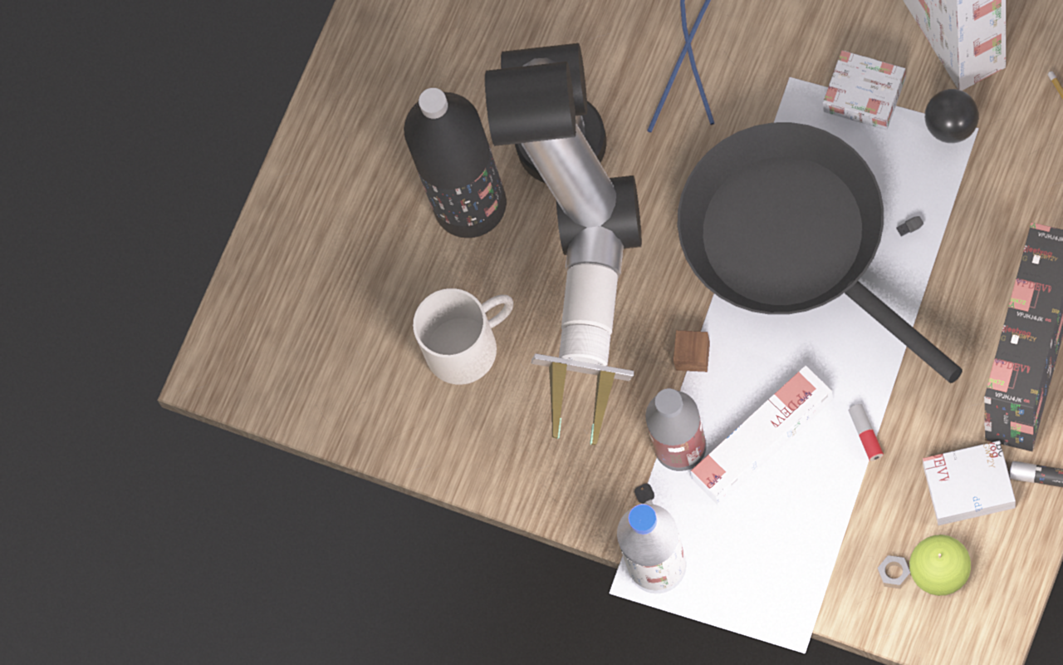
Query: Check whether the box at (761, 435) lies at a greater depth than the surface at (1057, 582).
A) Yes
B) No
Result: B
Query: Estimate the distance between the camera and the ball at (952, 115).
A) 4.32 meters
B) 2.03 meters
C) 2.96 meters
Result: A
Query: Estimate the camera's range to the surface at (716, 426).
A) 16.11 meters
B) 8.32 meters
C) 4.29 meters
D) 31.21 meters
Result: C
Query: Camera-to-battery at (1036, 474) range?
A) 4.21 meters
B) 8.54 meters
Result: A
Query: Check whether the surface at (796, 150) lies at a greater depth than the surface at (860, 660).
A) Yes
B) No
Result: B
Query: distance camera the surface at (1026, 408)
A) 2.54 meters
B) 4.10 meters
C) 6.61 meters
D) 10.66 meters
Result: B
